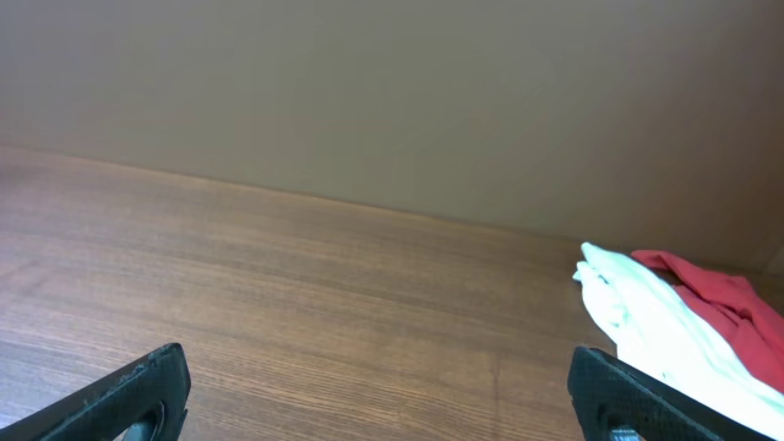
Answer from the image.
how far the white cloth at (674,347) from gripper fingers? 39 centimeters, roughly.
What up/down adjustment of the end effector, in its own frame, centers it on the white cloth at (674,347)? Go 19 centimeters down.
